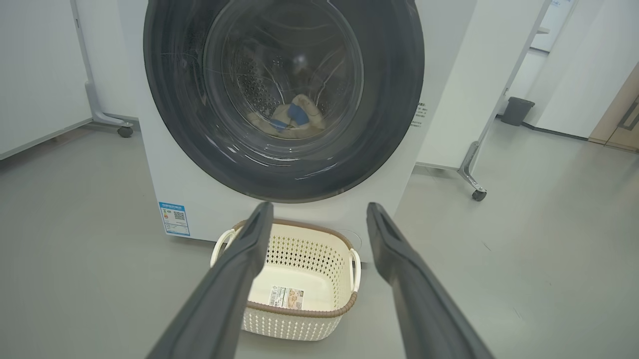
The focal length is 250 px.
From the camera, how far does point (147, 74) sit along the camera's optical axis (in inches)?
15.73

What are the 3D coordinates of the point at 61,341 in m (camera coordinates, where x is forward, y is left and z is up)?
(0.416, 0.481, -0.313)

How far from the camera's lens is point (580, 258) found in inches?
33.72

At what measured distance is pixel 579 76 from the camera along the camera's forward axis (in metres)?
2.434

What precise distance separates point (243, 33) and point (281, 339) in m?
0.600

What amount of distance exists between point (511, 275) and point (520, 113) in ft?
9.826

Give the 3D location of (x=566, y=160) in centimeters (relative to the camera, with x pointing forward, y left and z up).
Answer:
(194.0, -206.2, 11.9)

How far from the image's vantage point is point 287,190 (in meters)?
0.500

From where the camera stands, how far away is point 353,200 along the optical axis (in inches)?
21.82

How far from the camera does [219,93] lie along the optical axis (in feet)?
1.538

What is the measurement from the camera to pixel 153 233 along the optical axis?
67.3cm

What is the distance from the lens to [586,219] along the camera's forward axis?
1125mm

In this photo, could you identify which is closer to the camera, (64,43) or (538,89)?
(64,43)

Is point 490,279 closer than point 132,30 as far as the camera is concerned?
No

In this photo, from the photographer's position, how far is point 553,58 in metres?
2.550

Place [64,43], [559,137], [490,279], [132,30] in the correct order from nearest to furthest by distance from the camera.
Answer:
[132,30] → [490,279] → [64,43] → [559,137]

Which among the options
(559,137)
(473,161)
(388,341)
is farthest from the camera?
(559,137)

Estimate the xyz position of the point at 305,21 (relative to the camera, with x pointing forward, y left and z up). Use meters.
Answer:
(0.421, 0.024, 0.269)

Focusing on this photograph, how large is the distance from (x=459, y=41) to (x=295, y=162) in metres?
0.359

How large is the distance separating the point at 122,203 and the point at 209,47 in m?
0.640

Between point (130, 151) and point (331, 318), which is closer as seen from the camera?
point (331, 318)

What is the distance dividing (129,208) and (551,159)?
2.755 m

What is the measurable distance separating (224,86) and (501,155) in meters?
2.022
